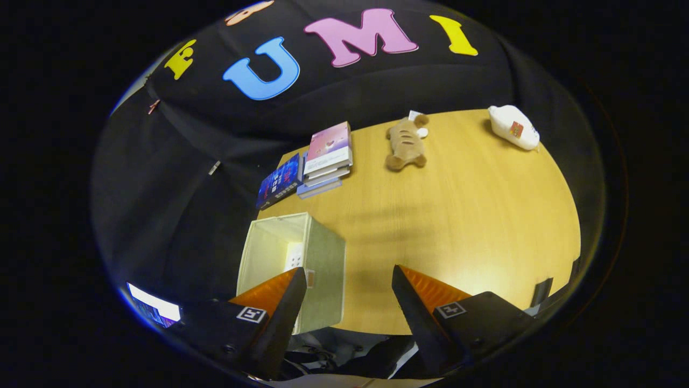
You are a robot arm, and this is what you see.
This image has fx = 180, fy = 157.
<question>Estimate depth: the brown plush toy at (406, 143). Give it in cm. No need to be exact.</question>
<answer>48</answer>
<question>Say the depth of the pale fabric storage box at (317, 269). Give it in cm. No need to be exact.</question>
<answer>31</answer>
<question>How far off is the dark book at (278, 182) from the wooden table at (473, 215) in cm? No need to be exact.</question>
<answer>67</answer>
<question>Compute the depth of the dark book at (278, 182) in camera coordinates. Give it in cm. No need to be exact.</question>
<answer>67</answer>
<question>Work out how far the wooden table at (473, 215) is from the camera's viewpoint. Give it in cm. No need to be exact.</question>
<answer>33</answer>
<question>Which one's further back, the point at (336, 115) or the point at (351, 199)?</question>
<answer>point at (336, 115)</answer>
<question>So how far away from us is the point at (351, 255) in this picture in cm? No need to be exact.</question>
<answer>43</answer>
